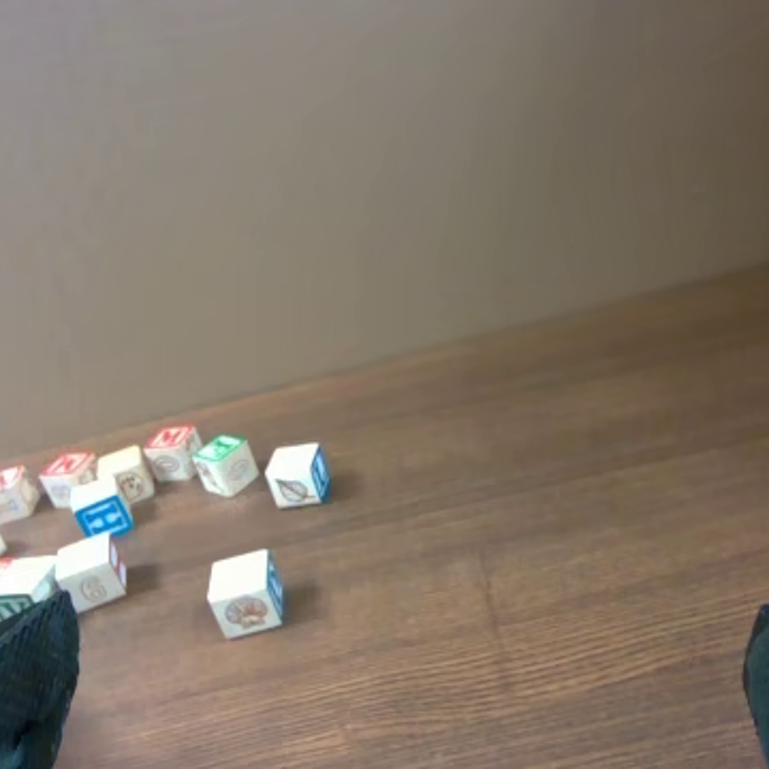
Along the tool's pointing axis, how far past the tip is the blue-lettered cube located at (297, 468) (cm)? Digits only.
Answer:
30.9
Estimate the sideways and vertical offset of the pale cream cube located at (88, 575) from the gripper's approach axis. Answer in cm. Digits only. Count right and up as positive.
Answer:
(-18.7, -19.4)
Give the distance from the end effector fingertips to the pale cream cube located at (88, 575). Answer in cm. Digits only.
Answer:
36.1
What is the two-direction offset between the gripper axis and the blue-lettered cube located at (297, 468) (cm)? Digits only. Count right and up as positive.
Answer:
(-7.5, -16.4)
